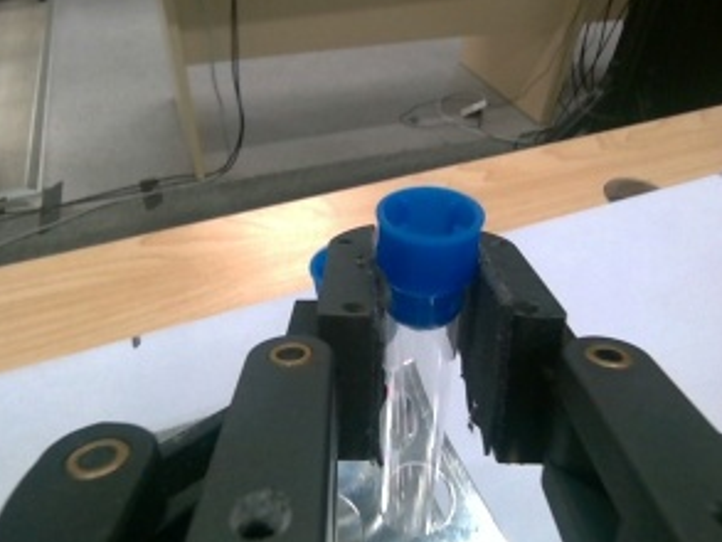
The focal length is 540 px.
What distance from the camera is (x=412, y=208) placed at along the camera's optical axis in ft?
0.33

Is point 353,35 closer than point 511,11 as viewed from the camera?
Yes

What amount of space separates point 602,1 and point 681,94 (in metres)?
0.50

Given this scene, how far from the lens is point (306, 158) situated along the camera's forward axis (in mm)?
1630

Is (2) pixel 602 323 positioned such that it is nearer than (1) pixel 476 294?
No

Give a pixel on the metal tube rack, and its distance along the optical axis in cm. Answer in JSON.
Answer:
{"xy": [474, 516], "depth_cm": 10.9}

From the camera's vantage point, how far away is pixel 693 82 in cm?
121.1

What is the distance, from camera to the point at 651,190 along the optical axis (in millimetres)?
396

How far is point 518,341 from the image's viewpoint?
0.08m

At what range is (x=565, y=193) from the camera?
39.0 cm

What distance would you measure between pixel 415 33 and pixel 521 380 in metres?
1.57

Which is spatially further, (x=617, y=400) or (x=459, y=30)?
(x=459, y=30)

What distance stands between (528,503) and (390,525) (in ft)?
0.40

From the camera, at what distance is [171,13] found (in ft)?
4.03

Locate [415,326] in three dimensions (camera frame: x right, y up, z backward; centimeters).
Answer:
(1.0, -1.0, -9.6)

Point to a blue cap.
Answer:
(427,232)

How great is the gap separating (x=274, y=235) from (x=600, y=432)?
29.9 cm

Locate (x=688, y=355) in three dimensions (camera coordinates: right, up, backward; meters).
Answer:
(0.159, -0.041, -0.258)

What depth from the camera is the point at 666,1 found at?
1166 mm
